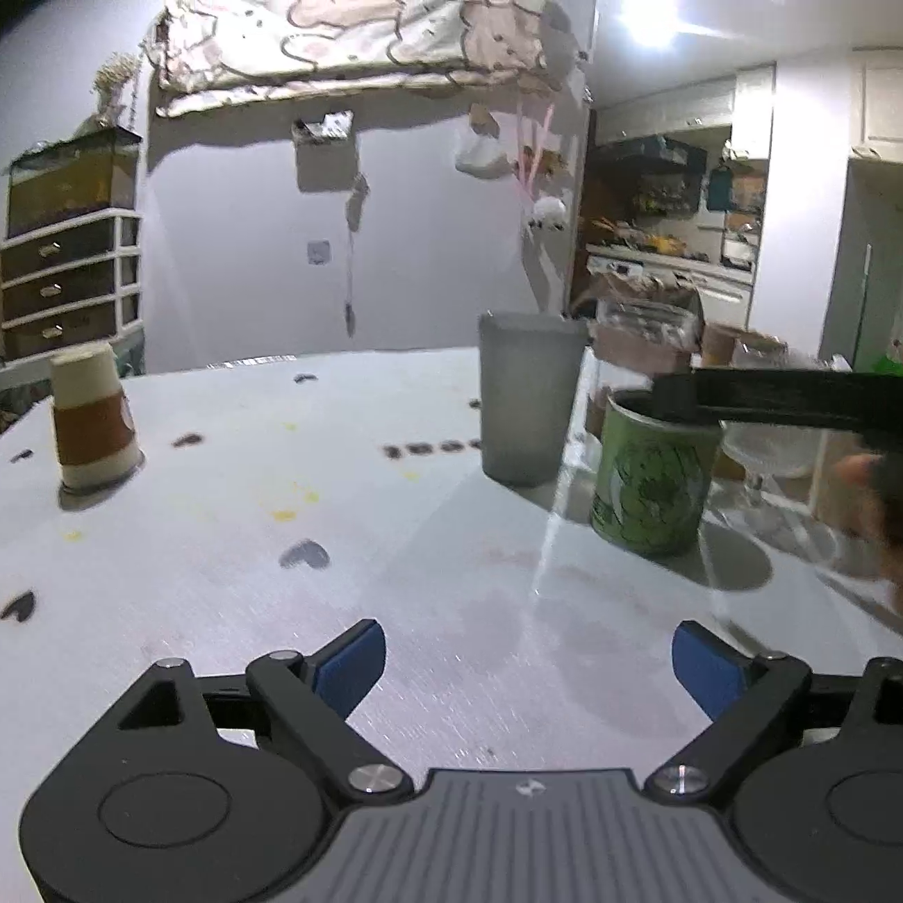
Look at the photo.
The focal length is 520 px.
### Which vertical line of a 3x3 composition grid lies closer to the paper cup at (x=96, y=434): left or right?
left

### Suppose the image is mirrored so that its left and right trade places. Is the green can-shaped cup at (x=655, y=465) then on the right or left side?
left

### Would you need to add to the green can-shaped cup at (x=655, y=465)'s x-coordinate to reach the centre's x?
no

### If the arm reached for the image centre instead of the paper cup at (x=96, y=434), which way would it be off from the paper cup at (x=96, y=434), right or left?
right

